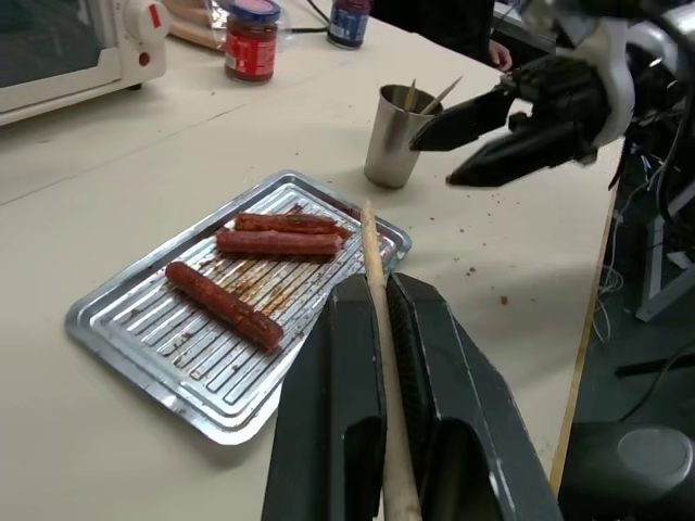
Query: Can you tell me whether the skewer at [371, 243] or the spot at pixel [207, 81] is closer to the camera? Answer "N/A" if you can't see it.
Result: the skewer at [371, 243]
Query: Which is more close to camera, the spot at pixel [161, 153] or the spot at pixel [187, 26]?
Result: the spot at pixel [161, 153]
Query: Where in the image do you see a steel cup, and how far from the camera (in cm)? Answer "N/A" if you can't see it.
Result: [394, 136], 39.4 cm
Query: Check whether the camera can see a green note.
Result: no
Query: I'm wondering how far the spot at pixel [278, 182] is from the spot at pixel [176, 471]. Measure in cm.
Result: 25.3 cm
